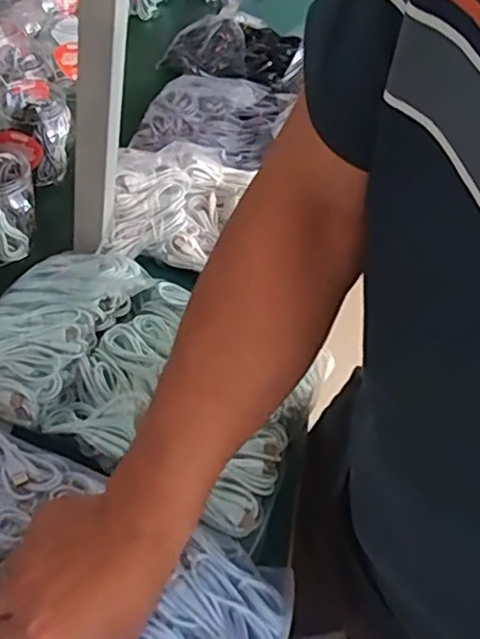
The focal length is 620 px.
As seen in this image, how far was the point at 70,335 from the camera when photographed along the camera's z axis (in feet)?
2.101

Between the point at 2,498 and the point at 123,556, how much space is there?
0.179 m

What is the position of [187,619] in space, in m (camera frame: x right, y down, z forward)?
(-0.045, 0.231, 0.525)

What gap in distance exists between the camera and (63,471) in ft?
1.872

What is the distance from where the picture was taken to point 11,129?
31.20 inches

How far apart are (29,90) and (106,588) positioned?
70.0 centimetres

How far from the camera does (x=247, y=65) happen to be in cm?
116.9

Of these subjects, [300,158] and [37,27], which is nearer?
[300,158]

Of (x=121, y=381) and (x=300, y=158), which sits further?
(x=121, y=381)

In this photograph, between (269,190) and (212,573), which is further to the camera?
(212,573)

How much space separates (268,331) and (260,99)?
0.766 m

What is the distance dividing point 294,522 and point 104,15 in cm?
52.5

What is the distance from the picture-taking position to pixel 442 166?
10.63 inches

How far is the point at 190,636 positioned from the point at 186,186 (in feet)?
1.839

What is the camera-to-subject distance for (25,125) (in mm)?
787

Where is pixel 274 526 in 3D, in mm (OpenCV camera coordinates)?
(28, 188, 622)

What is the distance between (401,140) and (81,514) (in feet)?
1.064

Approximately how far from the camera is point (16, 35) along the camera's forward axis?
0.943 meters

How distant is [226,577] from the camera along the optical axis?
0.543m

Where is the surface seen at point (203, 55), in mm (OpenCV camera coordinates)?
(-72, -524, 1160)

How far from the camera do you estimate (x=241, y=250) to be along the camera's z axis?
1.221 ft

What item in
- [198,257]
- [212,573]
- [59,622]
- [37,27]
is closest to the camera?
[59,622]

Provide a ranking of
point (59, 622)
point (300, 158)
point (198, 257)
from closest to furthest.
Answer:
point (300, 158)
point (59, 622)
point (198, 257)
